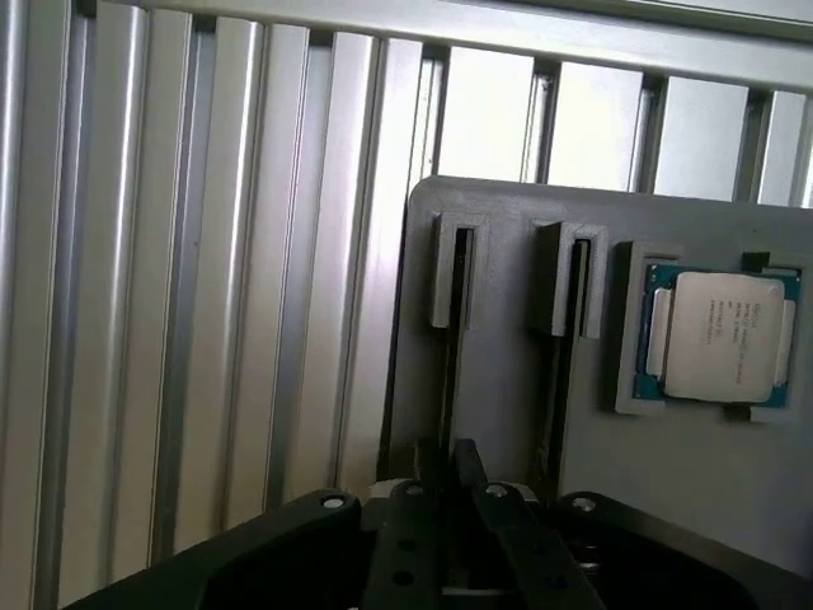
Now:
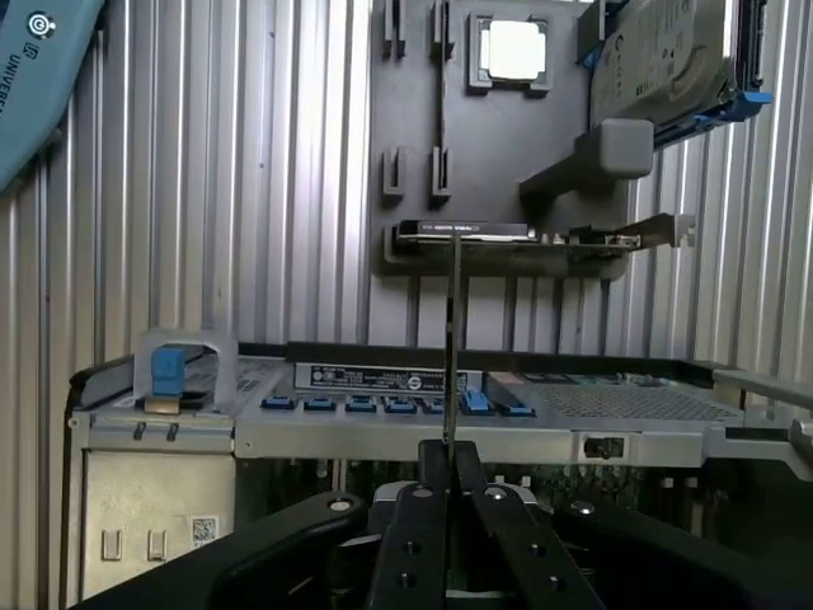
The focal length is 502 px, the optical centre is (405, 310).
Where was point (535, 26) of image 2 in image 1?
[775, 283]
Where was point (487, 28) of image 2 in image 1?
[667, 286]
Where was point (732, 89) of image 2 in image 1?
out of view
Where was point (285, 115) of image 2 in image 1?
[210, 428]
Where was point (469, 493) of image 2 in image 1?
on the gripper
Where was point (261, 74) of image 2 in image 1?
[163, 341]
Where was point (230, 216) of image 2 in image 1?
out of view
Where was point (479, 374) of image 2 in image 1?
out of view
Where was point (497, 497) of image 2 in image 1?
on the gripper
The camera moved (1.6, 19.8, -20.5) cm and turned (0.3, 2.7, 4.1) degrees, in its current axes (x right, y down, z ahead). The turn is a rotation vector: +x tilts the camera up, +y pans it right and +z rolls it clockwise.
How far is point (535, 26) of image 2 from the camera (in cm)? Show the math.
In image 1: (775, 283)
Lens distortion: small
Corrected for the turn = (775, 283) rotated by (-0.3, -2.7, -4.1) degrees = (737, 262)
Disparity in y = 262 - 26 = 236 px
Pixels from centre = 262 - 310 = -48 px
Depth = (focal length · move down - pixels from centre · move ahead) / disparity = (502 · 19.8 - (-48) · (-20.5)) / 236 = (9939.6 - 984) / 236 = 8955.6 / 236 = 37.9 cm
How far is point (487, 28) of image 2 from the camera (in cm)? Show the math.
In image 1: (667, 286)
Lens distortion: small
Corrected for the turn = (667, 286) rotated by (-0.3, -2.7, -4.1) degrees = (635, 272)
Disparity in y = 272 - 28 = 244 px
Pixels from centre = 272 - 310 = -38 px
Depth = (focal length · move down - pixels from centre · move ahead) / disparity = (502 · 19.8 - (-38) · (-20.5)) / 244 = (9939.6 - 779) / 244 = 9160.6 / 244 = 37.5 cm
